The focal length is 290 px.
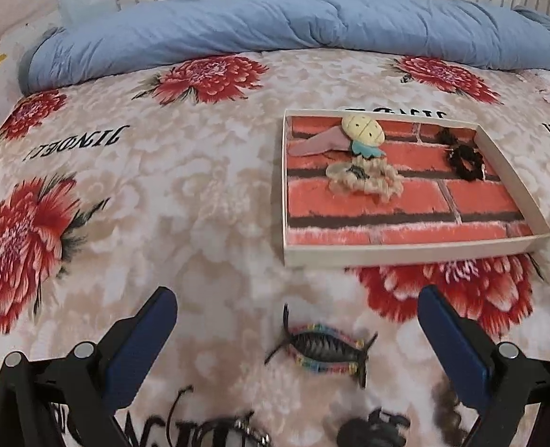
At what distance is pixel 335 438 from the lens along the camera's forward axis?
176 millimetres

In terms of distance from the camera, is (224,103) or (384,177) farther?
(224,103)

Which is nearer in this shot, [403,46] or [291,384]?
[291,384]

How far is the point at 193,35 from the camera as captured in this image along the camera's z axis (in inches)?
23.99

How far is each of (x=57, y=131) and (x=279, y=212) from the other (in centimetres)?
55.5

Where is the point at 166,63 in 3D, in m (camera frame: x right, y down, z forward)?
(-0.292, -0.411, 0.651)

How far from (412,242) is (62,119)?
0.747 meters

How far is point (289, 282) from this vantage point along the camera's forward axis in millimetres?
266

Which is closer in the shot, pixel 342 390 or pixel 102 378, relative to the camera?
pixel 102 378

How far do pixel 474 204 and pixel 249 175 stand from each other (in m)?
0.293

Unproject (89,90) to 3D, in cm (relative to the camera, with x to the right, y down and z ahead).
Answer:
(-51.9, -35.3, 62.6)

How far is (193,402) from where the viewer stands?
0.647 ft

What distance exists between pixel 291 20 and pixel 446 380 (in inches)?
30.34

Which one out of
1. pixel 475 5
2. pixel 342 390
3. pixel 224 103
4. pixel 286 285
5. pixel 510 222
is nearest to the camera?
pixel 342 390

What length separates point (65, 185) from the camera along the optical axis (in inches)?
14.42

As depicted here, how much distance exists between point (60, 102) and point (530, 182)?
1.092 m

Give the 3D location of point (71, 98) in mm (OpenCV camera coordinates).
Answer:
(-574, -332, 614)

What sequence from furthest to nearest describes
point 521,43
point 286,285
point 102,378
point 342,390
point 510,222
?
1. point 521,43
2. point 510,222
3. point 286,285
4. point 342,390
5. point 102,378

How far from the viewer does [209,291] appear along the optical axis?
259 millimetres

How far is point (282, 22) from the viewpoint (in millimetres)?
608

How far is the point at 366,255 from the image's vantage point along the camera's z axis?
25.1 centimetres

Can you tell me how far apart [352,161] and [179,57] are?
57.7 centimetres

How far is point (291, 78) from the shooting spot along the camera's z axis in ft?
1.795
